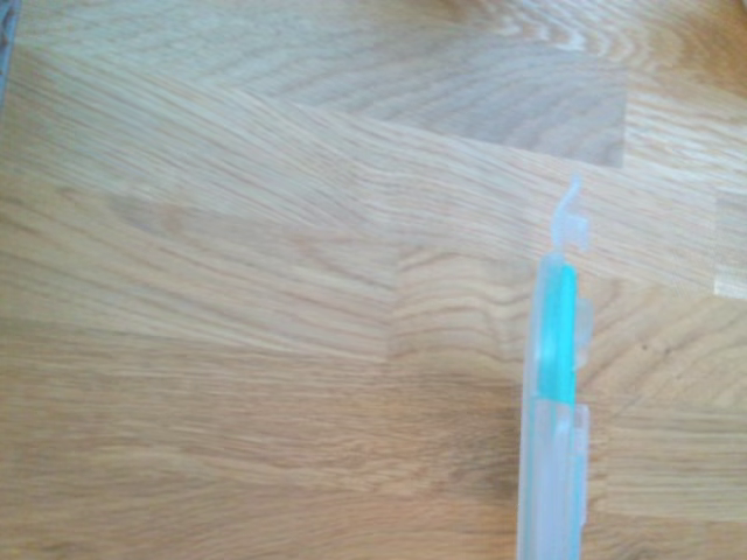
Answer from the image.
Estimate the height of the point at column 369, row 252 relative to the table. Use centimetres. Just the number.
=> 0.0
